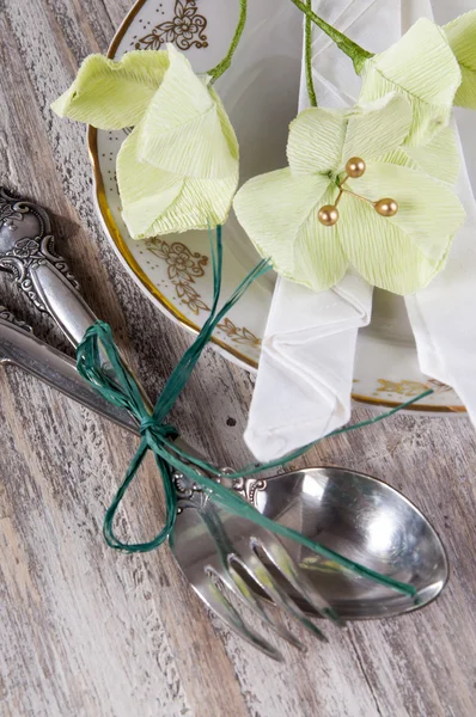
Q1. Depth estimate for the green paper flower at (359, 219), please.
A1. around 335 millimeters

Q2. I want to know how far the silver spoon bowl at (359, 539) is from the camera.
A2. around 387 millimeters

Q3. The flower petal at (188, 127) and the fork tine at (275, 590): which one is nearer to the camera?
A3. the flower petal

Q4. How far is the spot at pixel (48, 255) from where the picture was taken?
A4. around 410 millimeters

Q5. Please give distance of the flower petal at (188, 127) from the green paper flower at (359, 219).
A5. around 60 millimeters

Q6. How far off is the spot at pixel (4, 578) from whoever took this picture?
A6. around 392 millimeters

